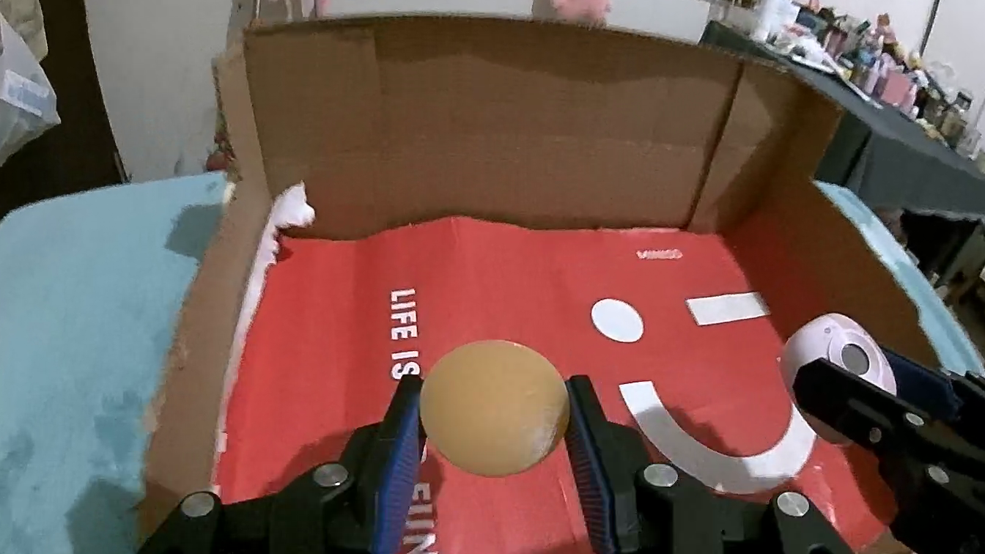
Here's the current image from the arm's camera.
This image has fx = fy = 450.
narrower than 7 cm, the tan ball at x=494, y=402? Yes
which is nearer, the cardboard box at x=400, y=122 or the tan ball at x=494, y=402 The tan ball sits closer.
